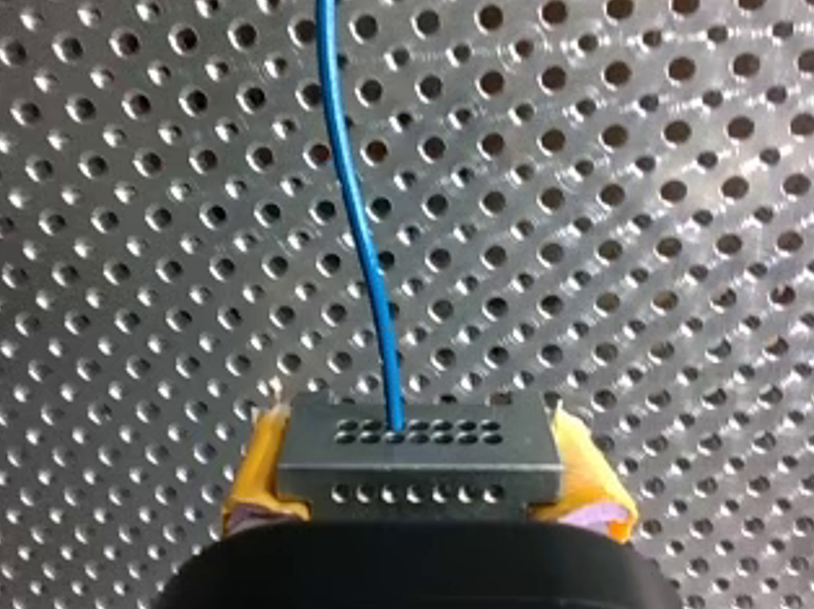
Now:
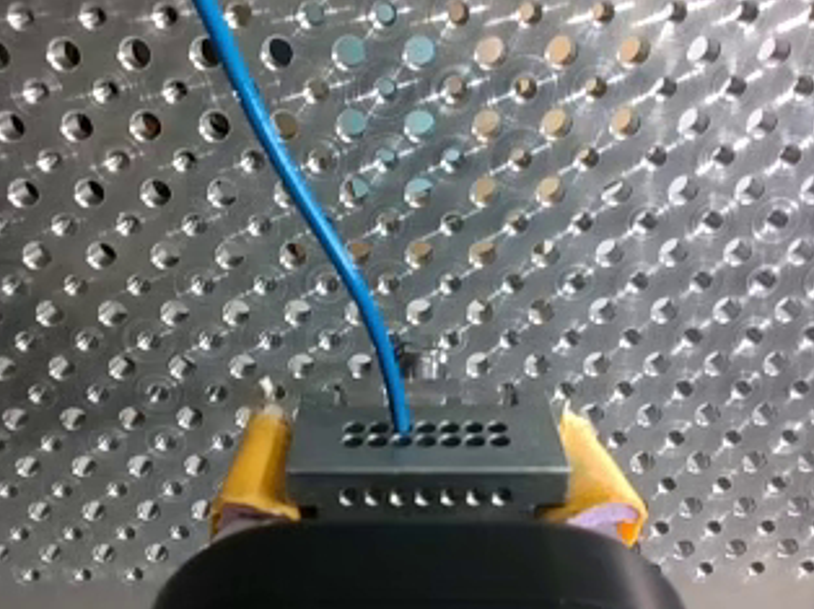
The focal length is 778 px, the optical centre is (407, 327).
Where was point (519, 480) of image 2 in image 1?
moved
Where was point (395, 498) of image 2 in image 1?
moved
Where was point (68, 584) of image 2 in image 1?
out of view
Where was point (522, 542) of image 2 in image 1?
on the gripper
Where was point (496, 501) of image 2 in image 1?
moved
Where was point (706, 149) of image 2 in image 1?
out of view
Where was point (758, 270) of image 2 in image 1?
out of view
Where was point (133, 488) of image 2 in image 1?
out of view
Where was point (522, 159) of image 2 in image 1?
out of view
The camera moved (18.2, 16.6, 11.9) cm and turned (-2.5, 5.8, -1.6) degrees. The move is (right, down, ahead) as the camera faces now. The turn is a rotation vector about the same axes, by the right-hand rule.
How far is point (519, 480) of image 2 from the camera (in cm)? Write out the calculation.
In image 1: it moved, so can't triangulate
Depth by eye ≈ 11.3 cm
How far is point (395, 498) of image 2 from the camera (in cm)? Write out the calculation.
In image 1: it moved, so can't triangulate
Depth by eye ≈ 11.5 cm
